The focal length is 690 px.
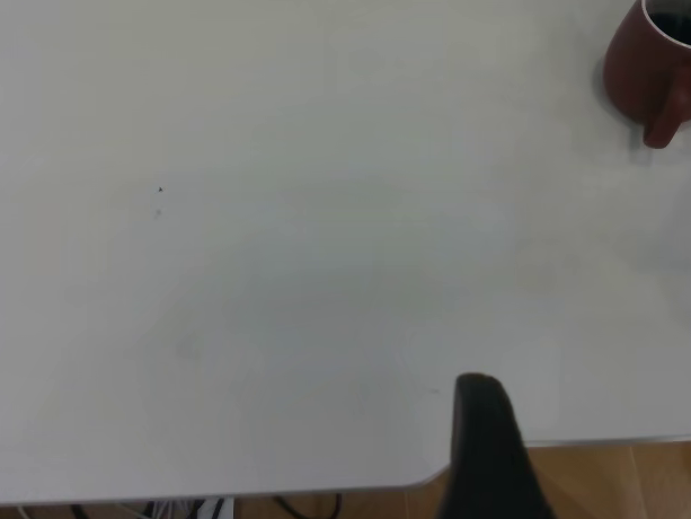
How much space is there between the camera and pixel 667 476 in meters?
1.49

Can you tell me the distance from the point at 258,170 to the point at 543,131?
9.27 inches

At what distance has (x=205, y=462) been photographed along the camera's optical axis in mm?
462

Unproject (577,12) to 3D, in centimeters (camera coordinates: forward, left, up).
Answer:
(62.2, -20.8, 22.1)

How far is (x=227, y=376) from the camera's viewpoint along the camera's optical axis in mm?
486

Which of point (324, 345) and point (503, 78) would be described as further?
point (503, 78)

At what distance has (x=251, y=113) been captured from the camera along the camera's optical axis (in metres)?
0.58

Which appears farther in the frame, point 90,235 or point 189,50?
point 189,50

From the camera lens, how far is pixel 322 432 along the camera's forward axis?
46.7 centimetres

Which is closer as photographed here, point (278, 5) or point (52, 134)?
point (52, 134)

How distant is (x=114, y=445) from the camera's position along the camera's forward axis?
46.8cm

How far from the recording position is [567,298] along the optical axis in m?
0.50

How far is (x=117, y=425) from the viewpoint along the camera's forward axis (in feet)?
1.55

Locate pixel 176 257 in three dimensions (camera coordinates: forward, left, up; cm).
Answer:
(52.8, 12.8, 0.1)

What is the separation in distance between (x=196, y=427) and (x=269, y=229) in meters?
0.16

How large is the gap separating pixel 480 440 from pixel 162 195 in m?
0.49

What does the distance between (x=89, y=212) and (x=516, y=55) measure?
0.38 m

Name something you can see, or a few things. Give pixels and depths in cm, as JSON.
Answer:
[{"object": "cup", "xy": [653, 67], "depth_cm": 51.3}]
